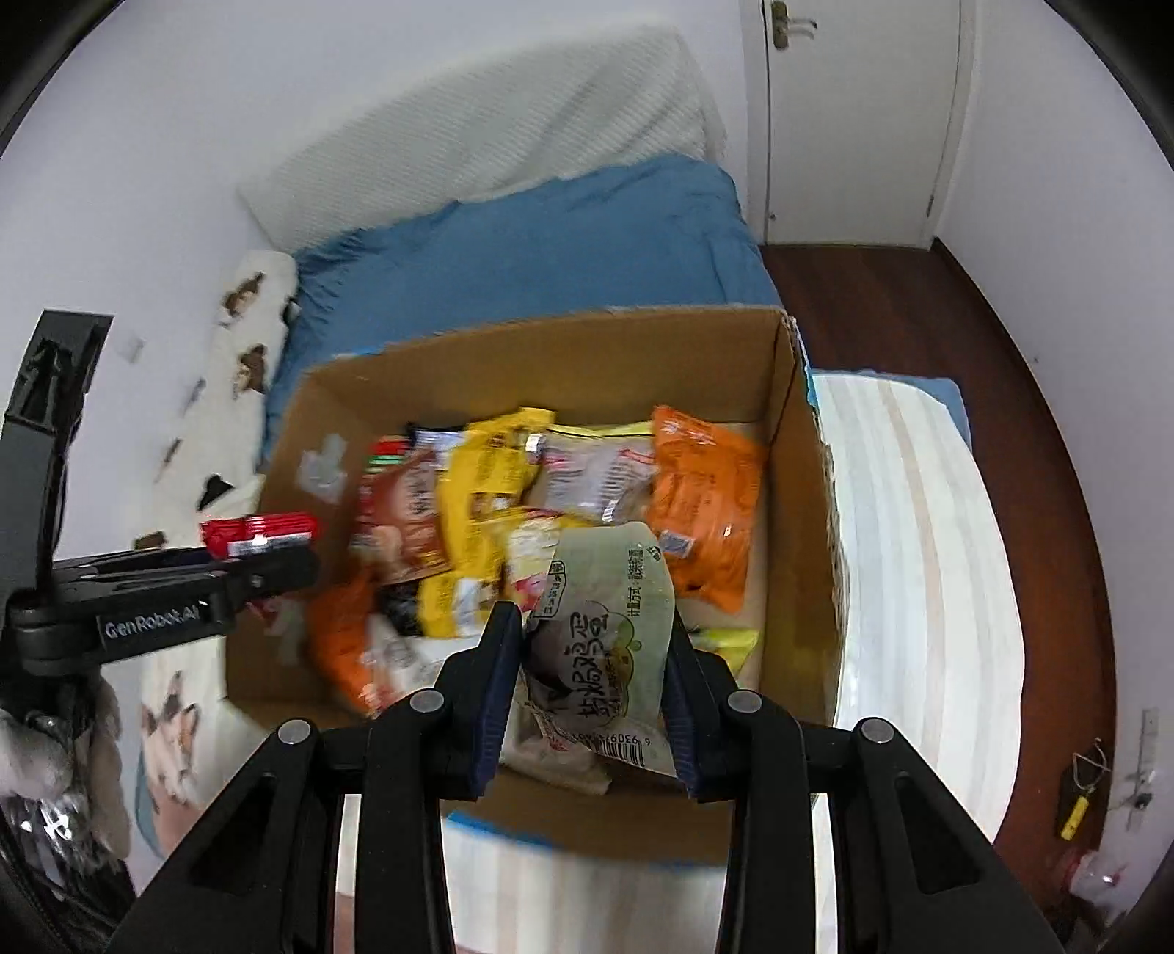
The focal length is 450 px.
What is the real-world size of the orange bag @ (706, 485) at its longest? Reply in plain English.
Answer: End to end, the orange bag @ (706, 485) spans about 10.3 centimeters.
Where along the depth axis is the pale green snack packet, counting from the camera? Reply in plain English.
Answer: From where the picture was taken, the pale green snack packet is about 10.5 centimeters away.
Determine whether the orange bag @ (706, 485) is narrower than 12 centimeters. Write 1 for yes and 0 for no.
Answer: 1
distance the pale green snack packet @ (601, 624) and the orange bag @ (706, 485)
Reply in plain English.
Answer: The distance separating the pale green snack packet @ (601, 624) and the orange bag @ (706, 485) is roughly 15.3 centimeters.
